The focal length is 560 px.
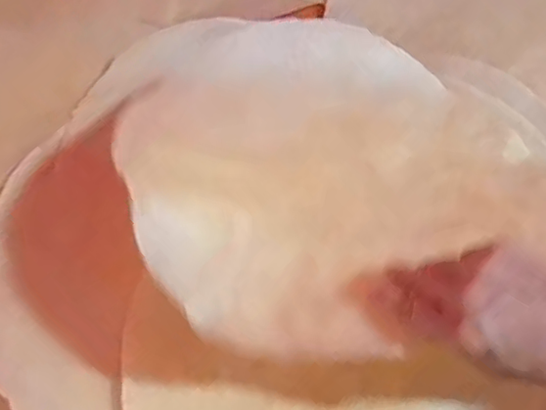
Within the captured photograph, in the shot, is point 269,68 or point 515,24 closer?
point 269,68

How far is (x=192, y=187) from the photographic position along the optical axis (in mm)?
407

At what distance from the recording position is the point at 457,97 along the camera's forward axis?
1.851 ft

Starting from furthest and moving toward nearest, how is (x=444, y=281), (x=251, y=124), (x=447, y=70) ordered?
1. (x=447, y=70)
2. (x=251, y=124)
3. (x=444, y=281)

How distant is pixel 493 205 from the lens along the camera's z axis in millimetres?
452

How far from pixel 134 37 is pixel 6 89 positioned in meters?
0.143

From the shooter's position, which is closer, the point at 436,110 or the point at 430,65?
the point at 436,110

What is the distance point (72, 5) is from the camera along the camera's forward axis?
684 mm

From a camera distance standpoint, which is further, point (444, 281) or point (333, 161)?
point (333, 161)

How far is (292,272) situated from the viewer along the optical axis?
1.250 ft

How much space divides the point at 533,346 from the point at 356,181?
0.748ft

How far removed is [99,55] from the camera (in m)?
0.633

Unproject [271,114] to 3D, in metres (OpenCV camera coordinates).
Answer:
(0.000, -0.076, 0.485)

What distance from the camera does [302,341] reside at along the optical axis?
32.8 cm

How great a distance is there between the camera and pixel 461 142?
0.517 meters

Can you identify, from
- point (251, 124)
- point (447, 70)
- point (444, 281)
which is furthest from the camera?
point (447, 70)

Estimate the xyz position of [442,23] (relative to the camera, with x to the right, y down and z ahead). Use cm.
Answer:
(20.0, -21.2, 65.6)

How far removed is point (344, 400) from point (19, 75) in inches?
18.23

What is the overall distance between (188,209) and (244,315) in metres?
0.089

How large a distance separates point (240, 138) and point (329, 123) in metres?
0.090

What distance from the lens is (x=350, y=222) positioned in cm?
43.3

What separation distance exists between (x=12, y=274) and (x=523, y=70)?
536 mm

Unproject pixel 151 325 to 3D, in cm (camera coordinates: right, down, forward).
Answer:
(-9.8, 9.9, 46.1)
